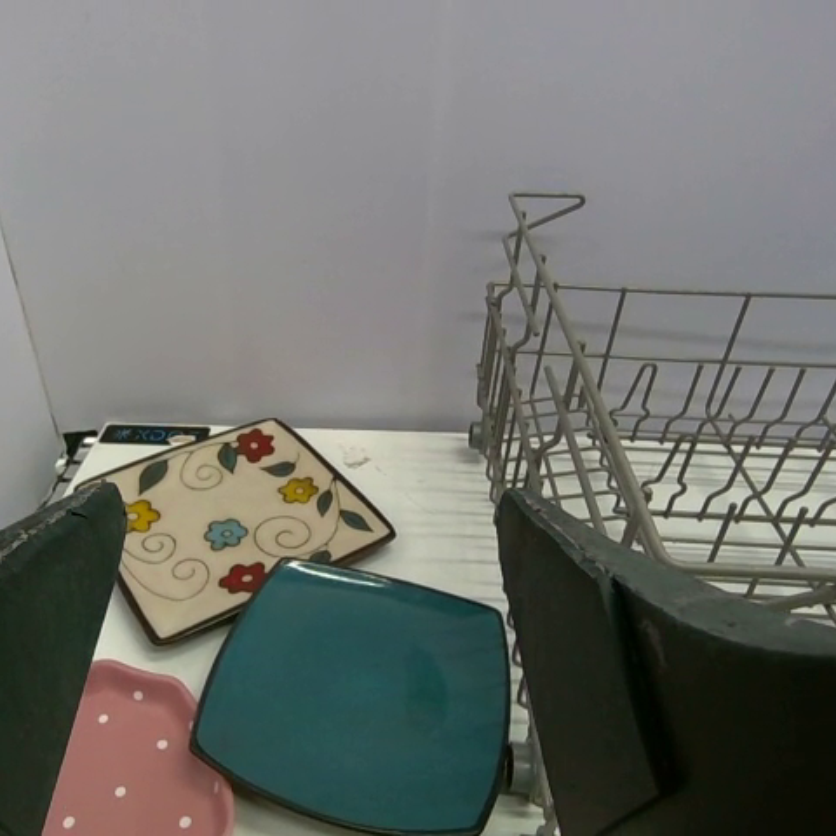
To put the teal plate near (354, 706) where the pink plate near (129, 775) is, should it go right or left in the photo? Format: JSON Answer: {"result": "left"}
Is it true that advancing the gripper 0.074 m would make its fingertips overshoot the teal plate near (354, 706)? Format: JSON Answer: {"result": true}
